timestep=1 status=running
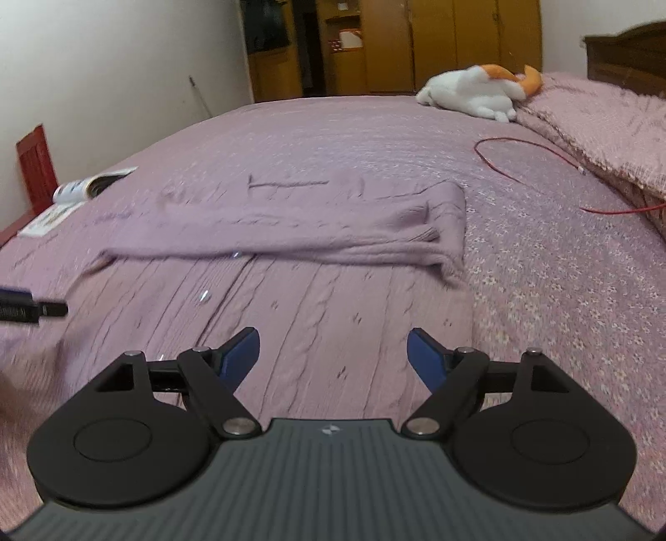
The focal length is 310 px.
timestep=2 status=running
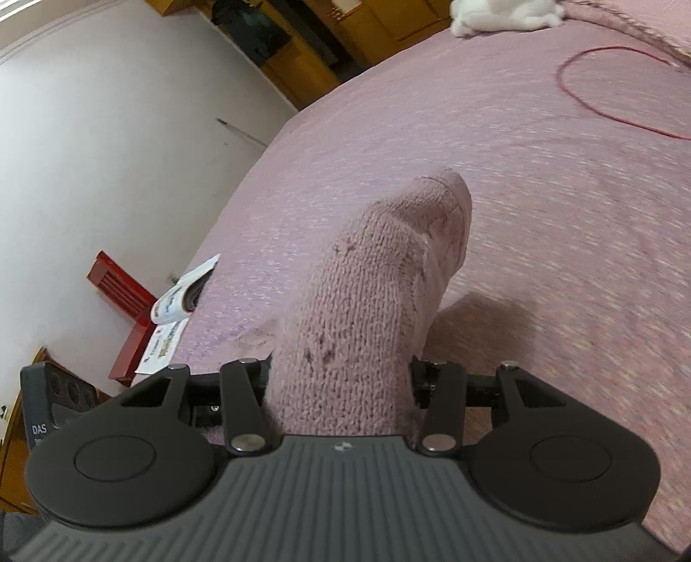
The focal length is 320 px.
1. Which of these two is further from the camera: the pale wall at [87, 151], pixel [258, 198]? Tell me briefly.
The pale wall at [87, 151] is the more distant one.
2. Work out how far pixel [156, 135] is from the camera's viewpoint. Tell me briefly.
The camera is 1.990 m from pixel [156, 135].
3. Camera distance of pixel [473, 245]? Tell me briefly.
0.326 m from the camera.
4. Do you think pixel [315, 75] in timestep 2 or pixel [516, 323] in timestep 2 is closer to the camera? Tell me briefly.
pixel [516, 323] in timestep 2
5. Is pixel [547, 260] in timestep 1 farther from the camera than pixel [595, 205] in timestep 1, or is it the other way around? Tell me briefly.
That would be pixel [595, 205] in timestep 1.
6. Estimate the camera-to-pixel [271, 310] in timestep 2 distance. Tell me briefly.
About 0.492 m.
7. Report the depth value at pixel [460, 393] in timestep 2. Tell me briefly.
Its depth is about 0.077 m.
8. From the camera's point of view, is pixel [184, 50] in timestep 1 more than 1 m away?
yep
